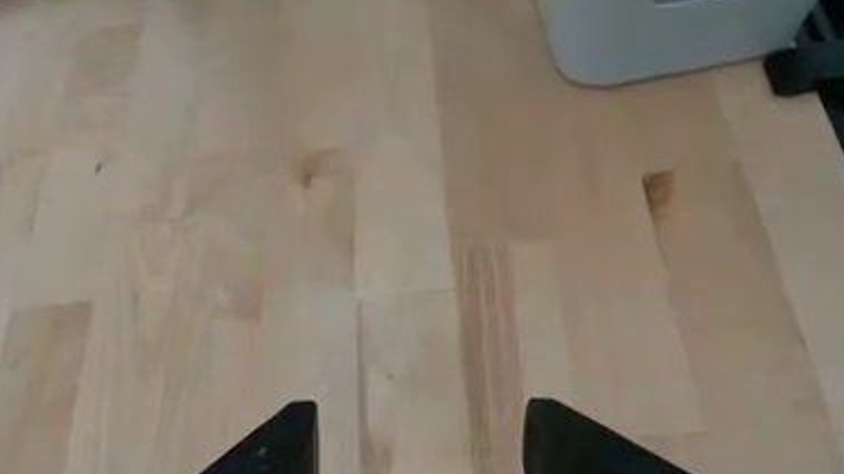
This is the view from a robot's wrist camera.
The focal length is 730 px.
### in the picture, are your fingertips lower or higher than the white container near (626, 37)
lower

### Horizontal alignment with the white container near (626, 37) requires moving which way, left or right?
right

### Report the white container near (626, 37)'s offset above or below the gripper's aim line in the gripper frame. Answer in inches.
up by 2.4

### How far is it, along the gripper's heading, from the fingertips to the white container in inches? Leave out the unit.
11.0

